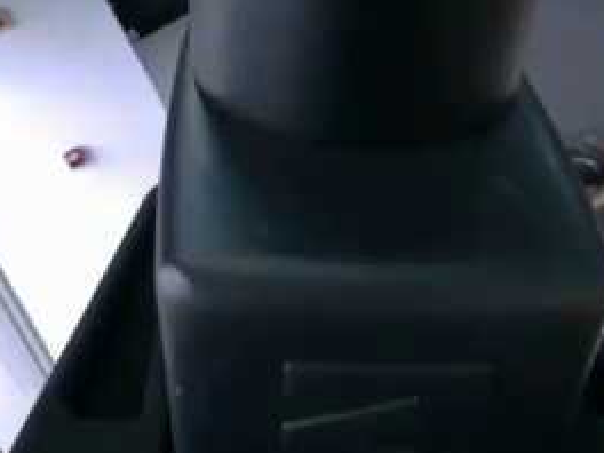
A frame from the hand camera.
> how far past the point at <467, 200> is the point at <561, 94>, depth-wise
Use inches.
29 inches behind.
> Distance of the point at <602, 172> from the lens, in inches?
That's 40 inches.
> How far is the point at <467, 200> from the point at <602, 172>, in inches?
I'd say 41 inches.
